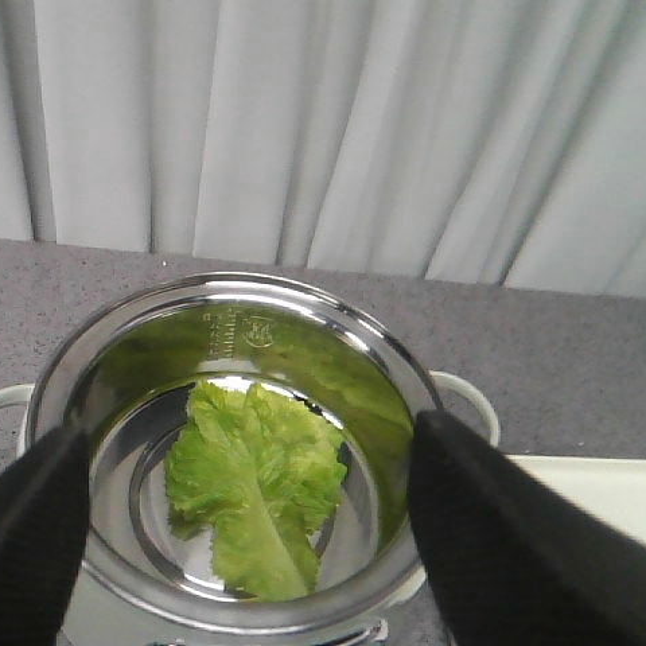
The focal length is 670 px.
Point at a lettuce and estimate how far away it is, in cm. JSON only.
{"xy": [253, 467], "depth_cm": 41.2}
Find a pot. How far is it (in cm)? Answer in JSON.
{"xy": [119, 380], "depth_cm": 42.9}
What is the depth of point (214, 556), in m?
0.37
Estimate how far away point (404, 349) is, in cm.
42.2
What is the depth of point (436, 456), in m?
0.10
